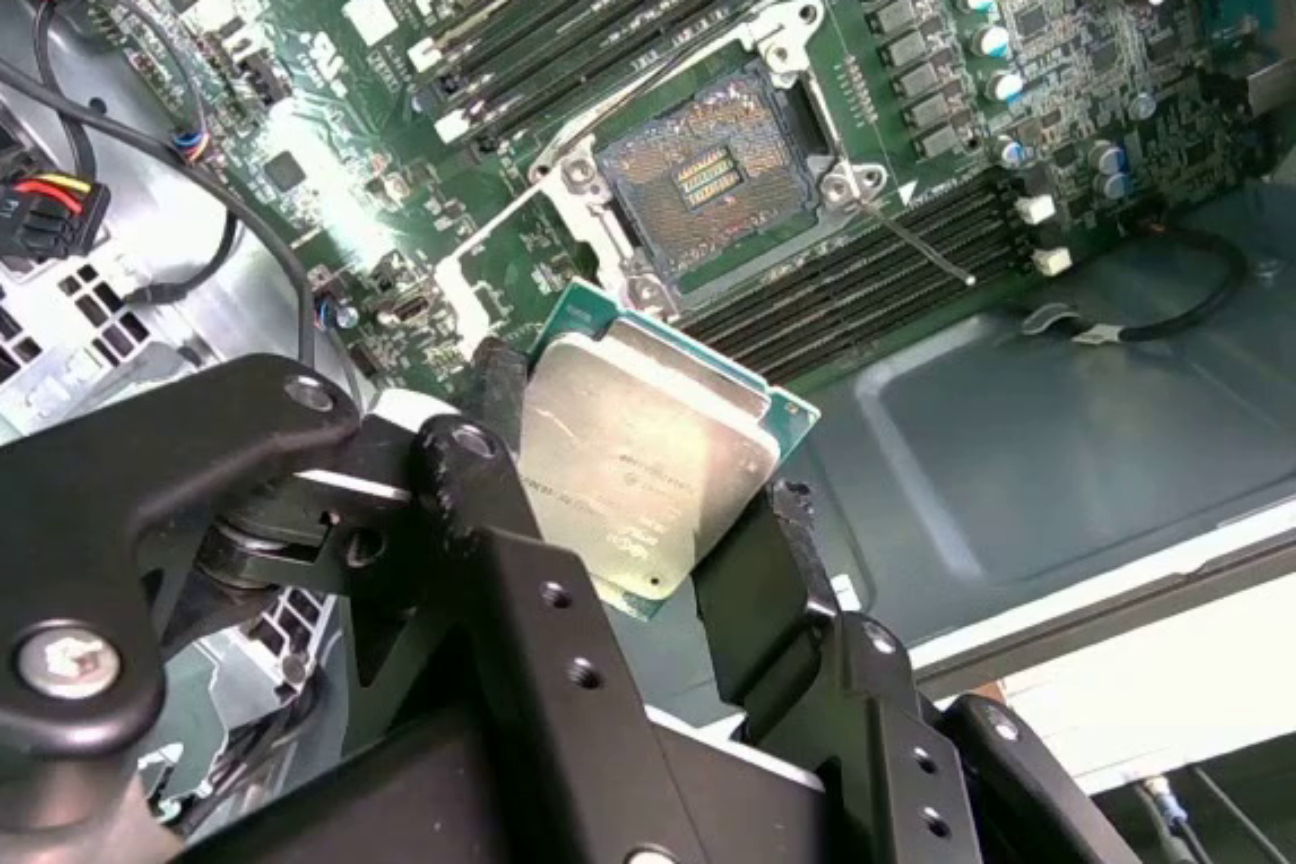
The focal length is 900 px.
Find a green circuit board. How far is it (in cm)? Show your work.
Pixel: (403, 193)
Edge pixels: (227, 180), (1240, 180)
Apparent size = 1240 − 227 = 1013 px
Physical size ≈ 33.6 cm
Depth = focal length × physical size ÷ apparent size = 900 × 33.6 ÷ 1013 = 29.9 cm
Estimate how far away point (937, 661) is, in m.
0.212
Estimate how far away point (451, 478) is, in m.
0.103
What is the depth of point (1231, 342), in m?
0.249
